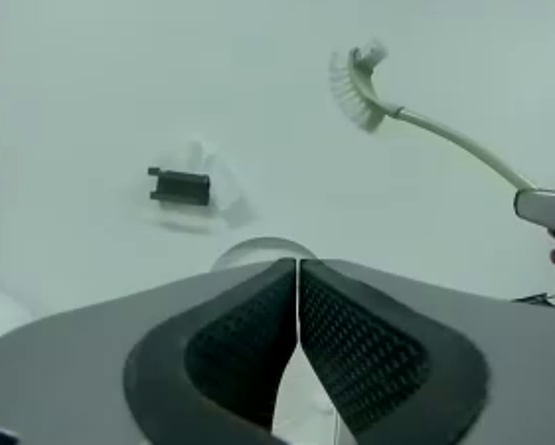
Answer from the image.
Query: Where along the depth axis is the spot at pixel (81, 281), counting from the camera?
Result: Somewhere near 100.2 cm.
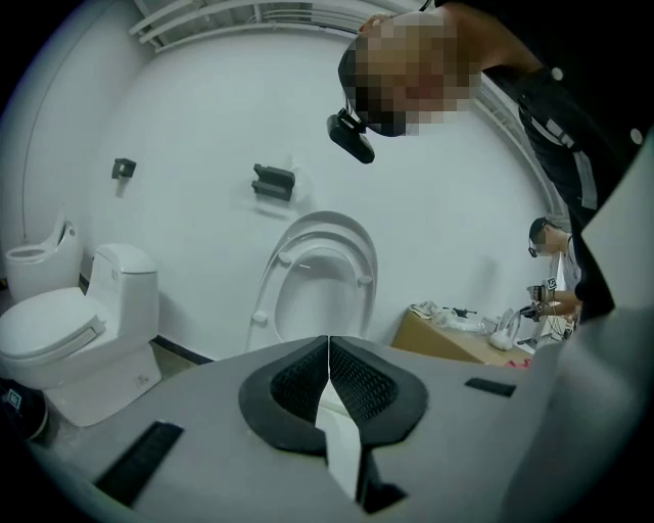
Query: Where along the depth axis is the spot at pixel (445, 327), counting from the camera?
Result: Somewhere near 60.7 cm.
